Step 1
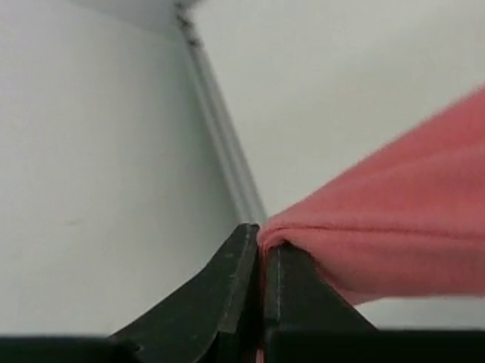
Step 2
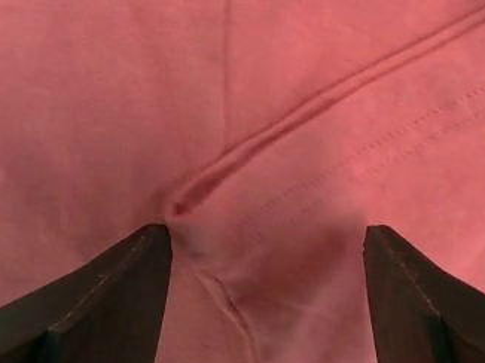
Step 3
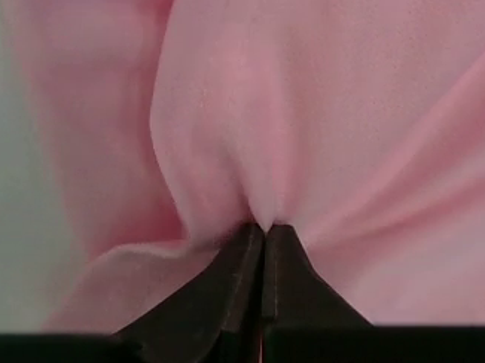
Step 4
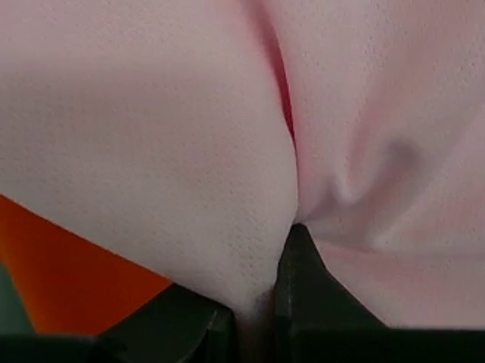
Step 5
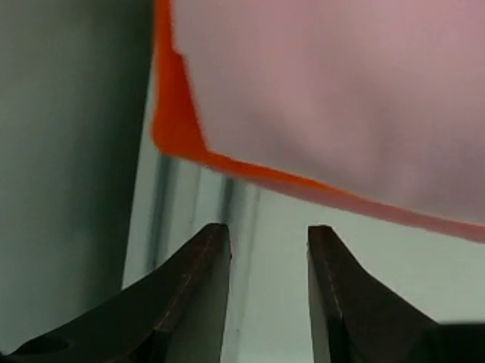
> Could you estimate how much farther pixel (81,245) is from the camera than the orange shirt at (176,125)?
4.5 inches
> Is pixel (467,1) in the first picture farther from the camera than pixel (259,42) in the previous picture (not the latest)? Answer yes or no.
Yes
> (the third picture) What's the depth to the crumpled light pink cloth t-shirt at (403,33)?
5.2 inches
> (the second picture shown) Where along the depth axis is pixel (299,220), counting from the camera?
6.1 inches
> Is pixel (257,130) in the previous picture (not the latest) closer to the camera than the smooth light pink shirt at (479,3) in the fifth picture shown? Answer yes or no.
No
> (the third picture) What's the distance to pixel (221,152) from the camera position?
5.4 inches
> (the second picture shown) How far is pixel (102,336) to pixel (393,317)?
2.1 inches
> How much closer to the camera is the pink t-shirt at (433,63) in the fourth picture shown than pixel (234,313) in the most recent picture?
2.7 inches
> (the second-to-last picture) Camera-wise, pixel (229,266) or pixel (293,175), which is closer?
Pixel (229,266)
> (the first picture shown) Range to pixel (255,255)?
4.7 inches
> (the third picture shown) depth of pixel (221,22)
5.0 inches
